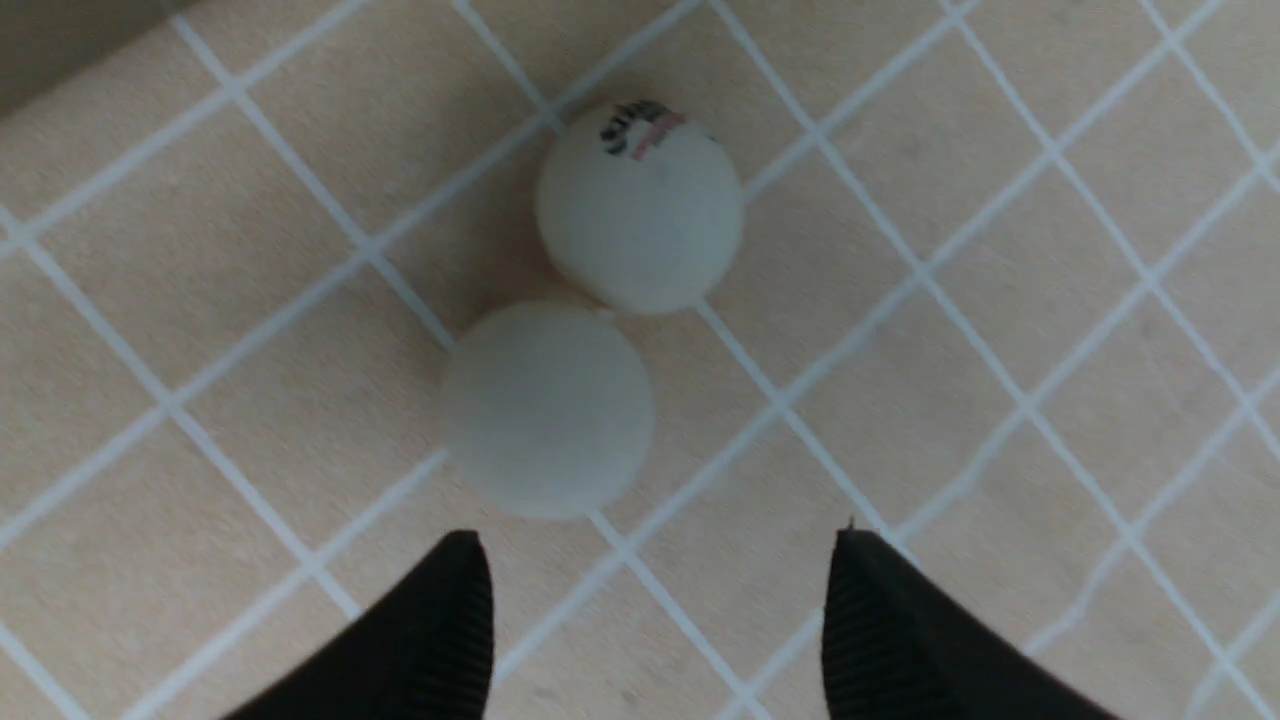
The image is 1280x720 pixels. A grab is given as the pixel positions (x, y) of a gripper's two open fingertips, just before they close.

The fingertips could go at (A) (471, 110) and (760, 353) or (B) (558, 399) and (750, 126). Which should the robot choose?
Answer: A

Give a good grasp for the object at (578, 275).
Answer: [[506, 125], [739, 326]]

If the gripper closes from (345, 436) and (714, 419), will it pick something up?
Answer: Yes

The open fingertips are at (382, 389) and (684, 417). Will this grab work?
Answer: Yes

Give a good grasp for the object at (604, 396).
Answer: [[382, 310], [688, 504]]

